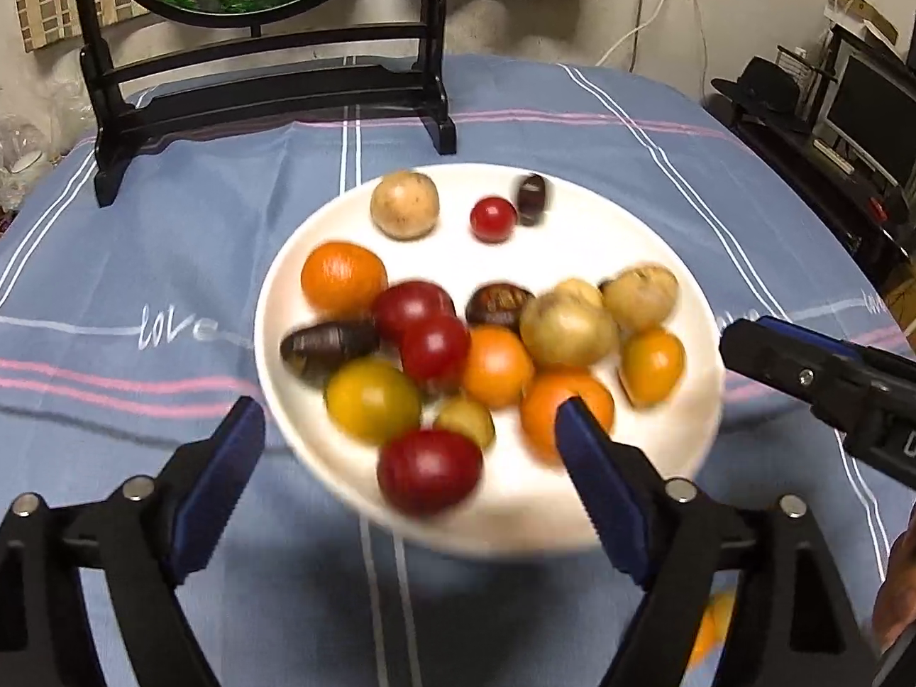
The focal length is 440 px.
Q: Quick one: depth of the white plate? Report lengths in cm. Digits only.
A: 28.5
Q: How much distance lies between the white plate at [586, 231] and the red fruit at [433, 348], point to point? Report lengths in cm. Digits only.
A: 17.0
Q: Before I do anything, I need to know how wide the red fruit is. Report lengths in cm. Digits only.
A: 2.8
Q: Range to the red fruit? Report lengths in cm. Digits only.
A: 17.5
